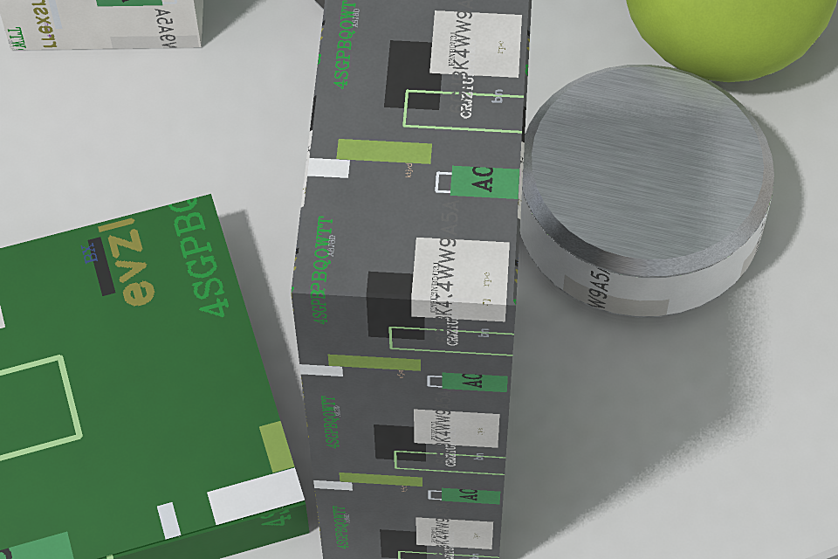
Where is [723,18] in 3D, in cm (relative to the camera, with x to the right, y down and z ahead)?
(10.2, -8.8, 69.2)

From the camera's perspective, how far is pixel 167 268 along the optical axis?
2.221 feet

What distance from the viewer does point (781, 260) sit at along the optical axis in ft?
2.309

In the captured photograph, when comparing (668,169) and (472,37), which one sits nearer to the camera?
(472,37)

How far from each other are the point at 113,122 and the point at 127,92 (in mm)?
14

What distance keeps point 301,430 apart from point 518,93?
0.182 m

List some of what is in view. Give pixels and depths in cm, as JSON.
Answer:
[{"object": "can", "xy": [644, 189], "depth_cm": 67.7}]

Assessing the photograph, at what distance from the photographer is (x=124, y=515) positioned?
632 mm

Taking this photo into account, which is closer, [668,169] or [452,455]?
[452,455]

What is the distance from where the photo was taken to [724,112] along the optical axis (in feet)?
2.273

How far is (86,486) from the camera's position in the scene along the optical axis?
0.637 metres

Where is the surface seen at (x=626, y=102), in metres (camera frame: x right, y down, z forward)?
(0.070, -0.060, 0.695)

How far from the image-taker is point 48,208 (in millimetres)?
717

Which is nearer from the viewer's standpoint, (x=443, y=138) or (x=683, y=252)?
(x=443, y=138)

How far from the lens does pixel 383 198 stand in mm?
517

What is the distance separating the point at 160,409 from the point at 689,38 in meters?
0.219

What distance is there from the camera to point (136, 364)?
2.161 ft

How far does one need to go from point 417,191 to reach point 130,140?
238mm
